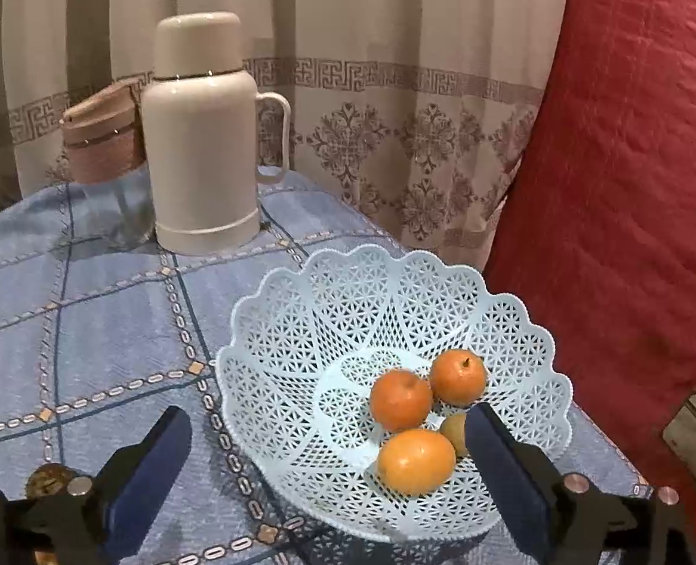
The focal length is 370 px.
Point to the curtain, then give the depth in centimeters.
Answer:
(391,32), 56.8 centimeters

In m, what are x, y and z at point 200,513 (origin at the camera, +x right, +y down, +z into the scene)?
(-0.081, 0.128, 0.163)

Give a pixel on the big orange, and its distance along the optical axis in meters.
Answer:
(416, 460), 0.174 meters

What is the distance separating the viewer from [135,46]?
13.81 inches

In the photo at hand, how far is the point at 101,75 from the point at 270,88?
278mm

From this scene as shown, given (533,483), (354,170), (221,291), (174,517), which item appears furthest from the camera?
(354,170)

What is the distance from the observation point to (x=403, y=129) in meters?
0.695

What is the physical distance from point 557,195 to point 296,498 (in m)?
1.005

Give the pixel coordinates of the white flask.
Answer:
[200,132]

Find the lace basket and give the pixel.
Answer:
[307, 318]

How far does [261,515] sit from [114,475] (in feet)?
0.448

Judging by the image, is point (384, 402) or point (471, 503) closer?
point (471, 503)

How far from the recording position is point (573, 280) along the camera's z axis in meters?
0.851

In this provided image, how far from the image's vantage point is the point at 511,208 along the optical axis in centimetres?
100.8

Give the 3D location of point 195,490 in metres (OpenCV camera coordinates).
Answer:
(-0.087, 0.119, 0.173)

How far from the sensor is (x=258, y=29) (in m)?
0.472

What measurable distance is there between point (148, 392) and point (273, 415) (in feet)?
0.313

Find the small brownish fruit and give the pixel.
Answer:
(455,430)

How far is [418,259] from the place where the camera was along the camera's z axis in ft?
0.951

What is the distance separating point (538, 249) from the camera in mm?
944

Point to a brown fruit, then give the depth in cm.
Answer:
(48, 478), 13.6 cm

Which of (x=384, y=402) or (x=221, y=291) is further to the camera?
(x=221, y=291)

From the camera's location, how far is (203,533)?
0.503 feet
